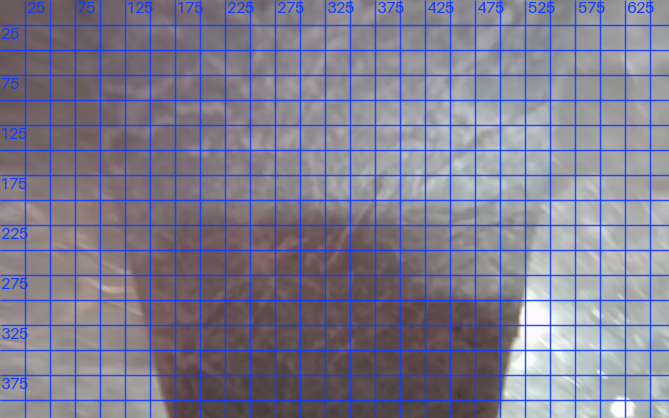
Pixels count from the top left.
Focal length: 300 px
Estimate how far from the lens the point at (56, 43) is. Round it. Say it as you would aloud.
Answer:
Eight centimetres.
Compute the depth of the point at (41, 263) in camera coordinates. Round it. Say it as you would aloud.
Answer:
Ten centimetres.
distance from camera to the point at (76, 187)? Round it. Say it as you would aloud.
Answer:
Nine centimetres.
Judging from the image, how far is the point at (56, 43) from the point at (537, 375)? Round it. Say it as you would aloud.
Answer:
Seventeen centimetres.
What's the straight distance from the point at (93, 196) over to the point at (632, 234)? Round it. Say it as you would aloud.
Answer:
Sixteen centimetres.
